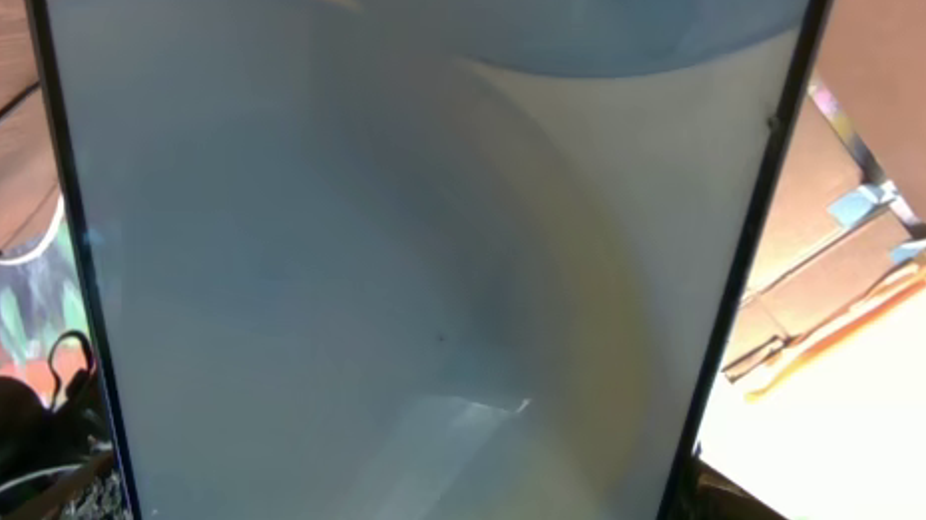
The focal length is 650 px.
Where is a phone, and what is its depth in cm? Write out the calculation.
Position in the image: (409, 254)
Endpoints: (76, 253), (751, 253)
Apparent size = 751 - 76 = 675 px
Physical size ~ 7.4 cm
Distance = focal length * physical size / apparent size = 650 * 7.4 / 675 = 7.1 cm
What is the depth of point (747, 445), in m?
1.082
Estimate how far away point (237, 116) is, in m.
0.065
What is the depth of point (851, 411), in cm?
103.9
